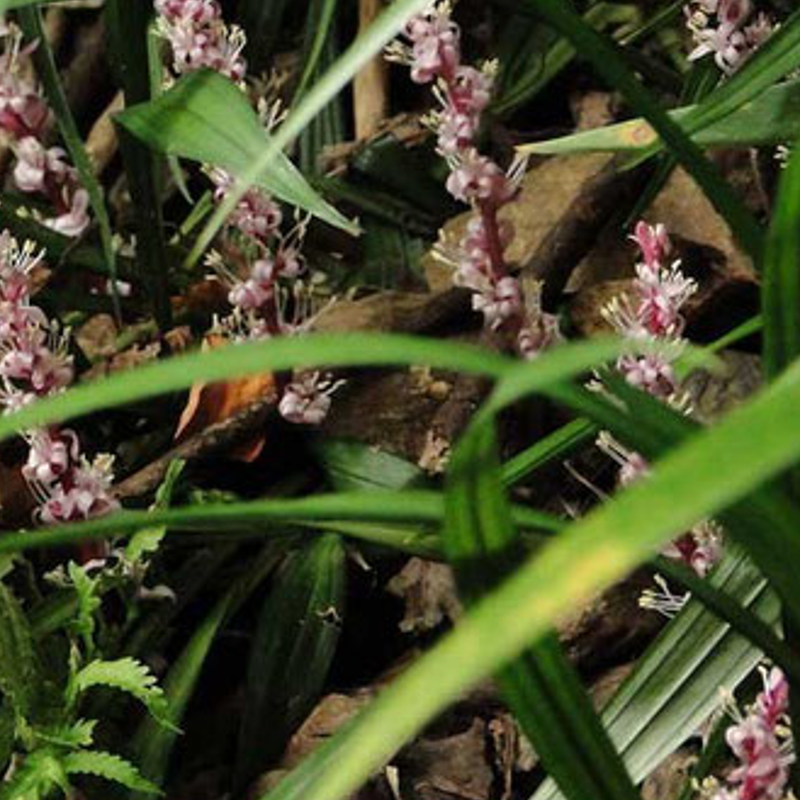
distant one of the flower cluster at (254, 215), the spot at pixel (346, 263)	The spot at pixel (346, 263).
camera-nearest of the spot at pixel (215, 103) and the spot at pixel (429, 319)	The spot at pixel (215, 103).
estimated depth of the dry leaf fragment at (224, 407)	64.8 centimeters.
depth reading for the spot at pixel (407, 382)	65.8 centimeters.
d(the dry leaf fragment at (224, 407), the flower cluster at (254, 215))	5.6 centimeters.
